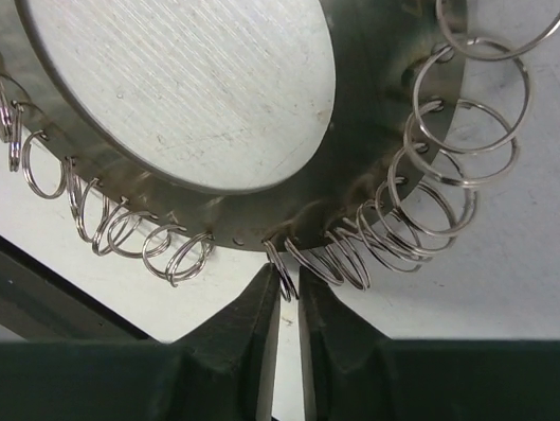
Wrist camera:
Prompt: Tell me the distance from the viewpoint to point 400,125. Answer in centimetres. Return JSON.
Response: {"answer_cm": 9.8}

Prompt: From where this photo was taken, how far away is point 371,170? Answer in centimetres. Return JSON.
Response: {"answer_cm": 11.0}

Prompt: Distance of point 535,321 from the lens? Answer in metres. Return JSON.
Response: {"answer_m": 0.129}

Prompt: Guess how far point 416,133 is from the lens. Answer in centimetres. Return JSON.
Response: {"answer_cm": 9.7}

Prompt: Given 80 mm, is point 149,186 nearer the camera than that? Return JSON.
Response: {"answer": false}

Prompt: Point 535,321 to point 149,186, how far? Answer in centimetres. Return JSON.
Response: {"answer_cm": 13.6}

